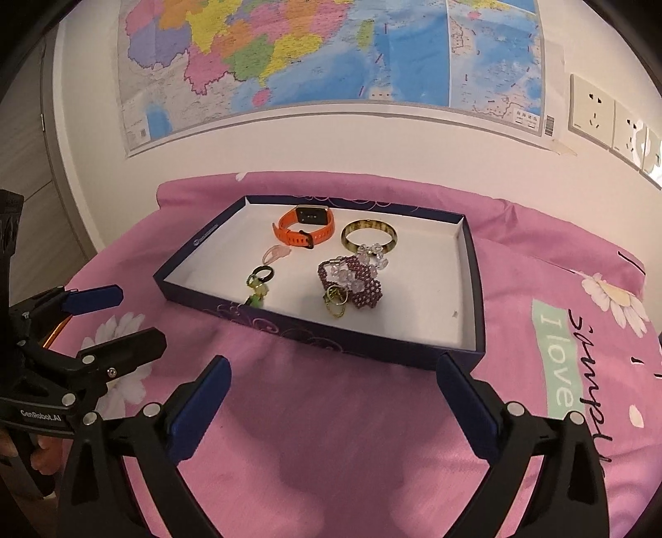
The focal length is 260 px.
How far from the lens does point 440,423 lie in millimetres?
133

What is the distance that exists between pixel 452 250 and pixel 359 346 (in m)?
0.167

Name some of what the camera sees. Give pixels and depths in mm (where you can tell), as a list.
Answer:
- tortoiseshell bangle (369, 236)
- pink clip (276, 253): 265 mm
- black ring (267, 275)
- orange watch (304, 230)
- gold ring charm (336, 300)
- dark blue box lid (315, 331): 170 mm

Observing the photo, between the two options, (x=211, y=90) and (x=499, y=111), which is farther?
(x=211, y=90)

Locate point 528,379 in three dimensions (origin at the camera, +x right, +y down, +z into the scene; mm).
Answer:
(150, 72, 143)

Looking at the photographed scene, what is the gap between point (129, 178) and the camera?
1.753ft

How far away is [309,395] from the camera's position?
15.7cm

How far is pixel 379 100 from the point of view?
266 mm

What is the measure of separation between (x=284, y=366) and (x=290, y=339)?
0.93 inches

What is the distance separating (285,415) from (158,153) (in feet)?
2.070

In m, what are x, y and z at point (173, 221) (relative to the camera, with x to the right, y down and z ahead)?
(-0.293, -0.119, 0.391)

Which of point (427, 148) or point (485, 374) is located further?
point (427, 148)

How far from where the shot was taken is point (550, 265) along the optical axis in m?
0.234

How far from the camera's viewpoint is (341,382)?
0.535ft

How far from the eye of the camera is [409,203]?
1.061 feet

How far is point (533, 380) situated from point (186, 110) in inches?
25.51

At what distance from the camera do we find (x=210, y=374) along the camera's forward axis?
0.090 metres
